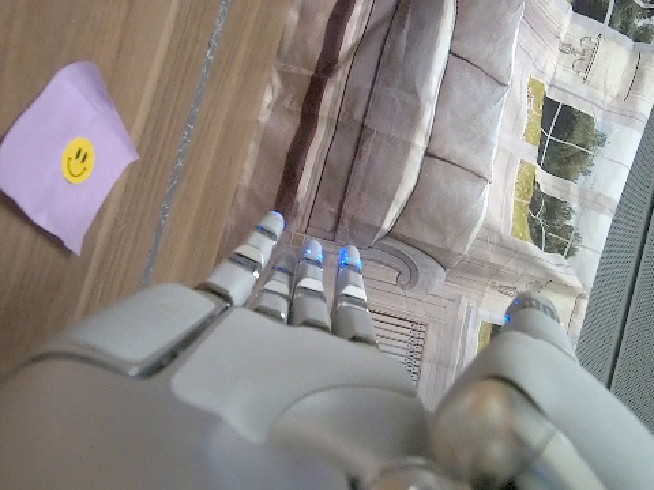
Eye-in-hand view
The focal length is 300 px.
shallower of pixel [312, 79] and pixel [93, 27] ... pixel [93, 27]
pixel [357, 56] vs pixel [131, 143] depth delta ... 0.345 metres
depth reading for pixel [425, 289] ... 0.621 metres
